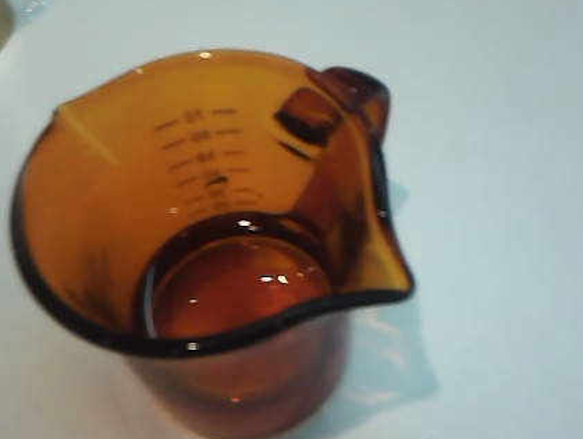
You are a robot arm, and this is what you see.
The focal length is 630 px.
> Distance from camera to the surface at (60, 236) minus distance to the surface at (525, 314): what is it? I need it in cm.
-4.9 cm
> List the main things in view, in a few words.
Amber measuring cup, pale surface
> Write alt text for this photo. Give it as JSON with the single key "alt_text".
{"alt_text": "An amber measuring cup with a pouring spout and a handle, seen from above on a pale surface."}
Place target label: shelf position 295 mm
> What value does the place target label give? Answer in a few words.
295 mm
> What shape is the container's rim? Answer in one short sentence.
The rim is rounded and comes to a pointed spout on one side.
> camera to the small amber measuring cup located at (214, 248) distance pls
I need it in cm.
14.9 cm
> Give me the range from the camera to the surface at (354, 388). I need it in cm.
14.3 cm
